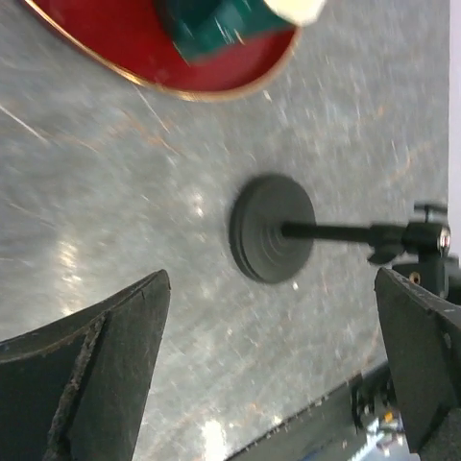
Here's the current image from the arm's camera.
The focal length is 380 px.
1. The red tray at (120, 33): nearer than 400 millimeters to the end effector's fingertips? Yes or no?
Yes
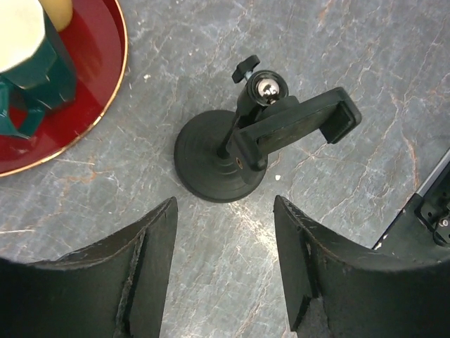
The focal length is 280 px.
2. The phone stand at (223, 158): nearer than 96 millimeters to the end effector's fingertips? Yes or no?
No
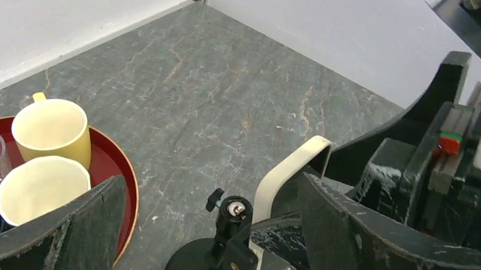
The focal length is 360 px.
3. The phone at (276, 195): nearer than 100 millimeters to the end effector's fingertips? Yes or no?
Yes
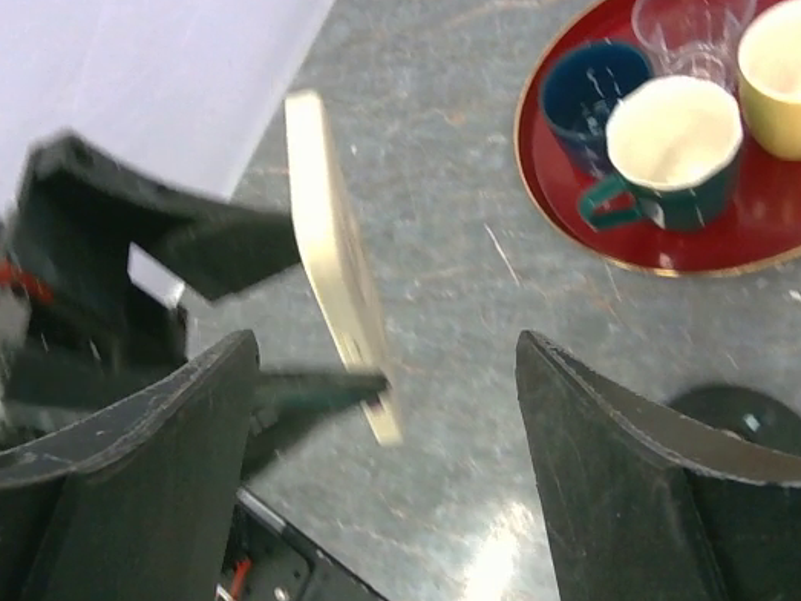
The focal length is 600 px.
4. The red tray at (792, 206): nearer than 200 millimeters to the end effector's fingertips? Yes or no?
No
